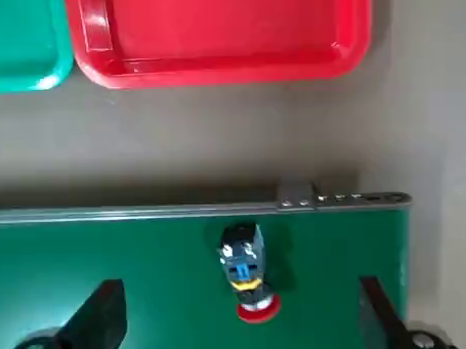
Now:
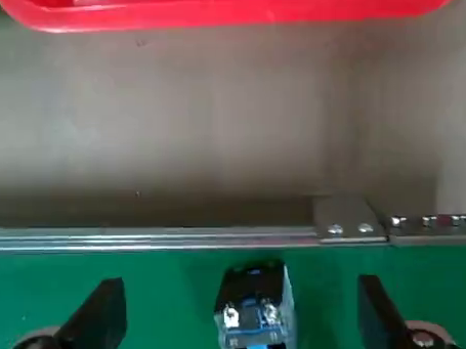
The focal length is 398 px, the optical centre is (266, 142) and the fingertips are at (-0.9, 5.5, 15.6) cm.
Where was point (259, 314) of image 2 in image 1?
[242, 249]
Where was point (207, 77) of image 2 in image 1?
[211, 113]
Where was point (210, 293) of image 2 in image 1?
[215, 240]
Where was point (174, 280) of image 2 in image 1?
[196, 235]
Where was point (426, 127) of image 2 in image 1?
[348, 139]
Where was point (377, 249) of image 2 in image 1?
[309, 214]
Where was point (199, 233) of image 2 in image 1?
[209, 207]
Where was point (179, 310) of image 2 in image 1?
[198, 251]
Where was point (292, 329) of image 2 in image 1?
[261, 258]
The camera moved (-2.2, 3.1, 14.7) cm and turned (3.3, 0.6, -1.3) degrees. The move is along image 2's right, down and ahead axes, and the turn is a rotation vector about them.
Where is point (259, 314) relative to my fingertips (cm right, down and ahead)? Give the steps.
Same point in image 1: (242, 249)
Lens distortion: small
With the camera's turn undone = (242, 249) rotated by (-3.3, -0.6, 1.3) degrees = (235, 273)
Parallax in y = 273 - 314 = -41 px
Pixels from centre = 273 - 142 = 131 px
Depth = (focal length · move down - pixels from centre · move ahead) / parallax = (398 · 3.1 - 131 · 14.7) / (-41) = (1233.8 - 1925.7) / (-41) = -691.9 / (-41) = 16.9 cm
Right of the camera = (x - centre x) · depth / focal length = (259 - 266) · 16.9 / 398 = -0.3 cm
Down from the camera = (y - centre y) · depth / focal length = (314 - 142) · 16.9 / 398 = 7.3 cm
Offset = (right, down, depth) - fingertips = (-0.3, 7.3, 16.9) - (-0.9, 5.5, 15.6) = (0.6, 1.8, 1.3) cm
If I closed now, would that point be between the fingertips? no
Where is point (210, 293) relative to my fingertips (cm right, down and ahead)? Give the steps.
Same point in image 1: (215, 240)
Lens distortion: small
With the camera's turn undone = (215, 240) rotated by (-3.3, -0.6, 1.3) degrees = (207, 264)
Parallax in y = 264 - 293 = -29 px
Pixels from centre = 264 - 142 = 122 px
Depth = (focal length · move down - pixels from centre · move ahead) / parallax = (398 · 3.1 - 122 · 14.7) / (-29) = (1233.8 - 1793.4) / (-29) = -559.6 / (-29) = 19.3 cm
Right of the camera = (x - centre x) · depth / focal length = (210 - 266) · 19.3 / 398 = -2.7 cm
Down from the camera = (y - centre y) · depth / focal length = (293 - 142) · 19.3 / 398 = 7.3 cm
Offset = (right, down, depth) - fingertips = (-2.7, 7.3, 19.3) - (-0.9, 5.5, 15.6) = (-1.8, 1.8, 3.7) cm
If I closed now, would that point be between the fingertips? no
